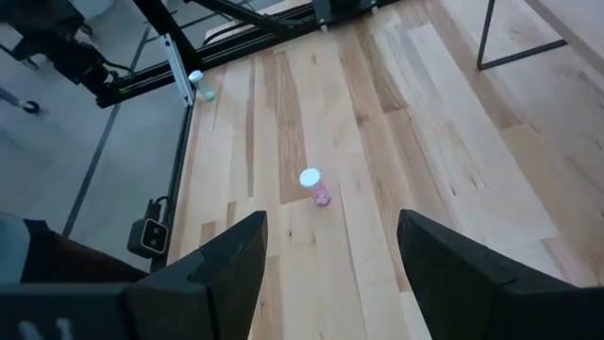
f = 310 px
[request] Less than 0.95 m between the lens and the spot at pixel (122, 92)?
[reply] Yes.
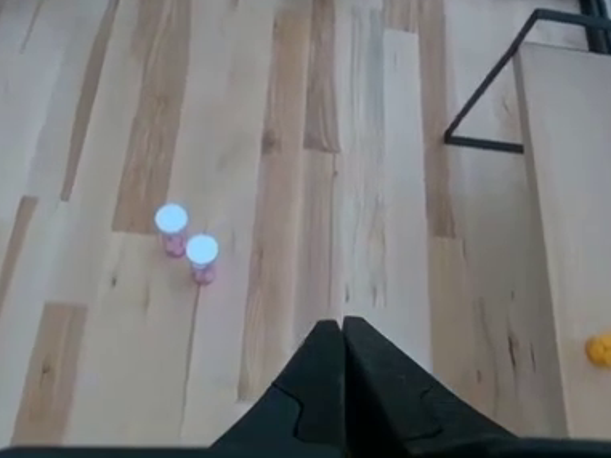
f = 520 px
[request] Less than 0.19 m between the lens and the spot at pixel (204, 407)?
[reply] No.
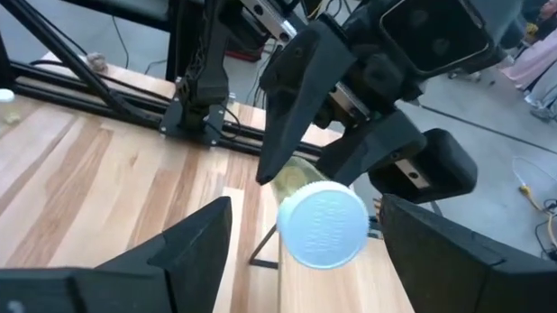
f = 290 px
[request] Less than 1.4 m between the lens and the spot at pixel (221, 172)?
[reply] Yes.
